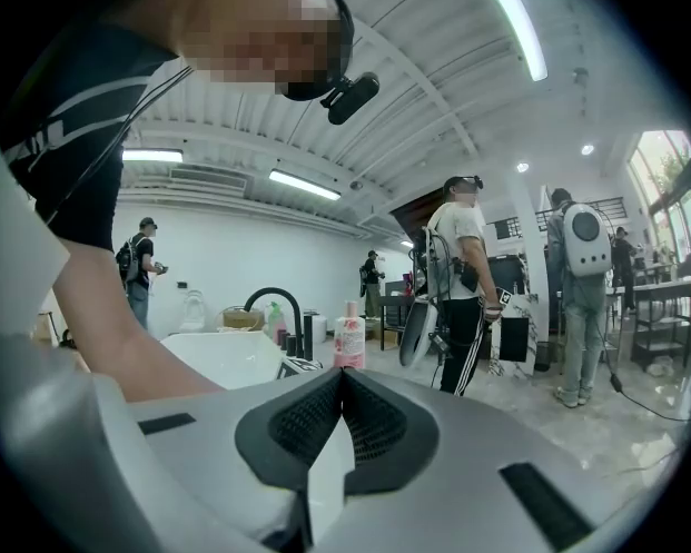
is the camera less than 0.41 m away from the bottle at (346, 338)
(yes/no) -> yes
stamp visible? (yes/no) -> no
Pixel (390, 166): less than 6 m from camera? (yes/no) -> yes
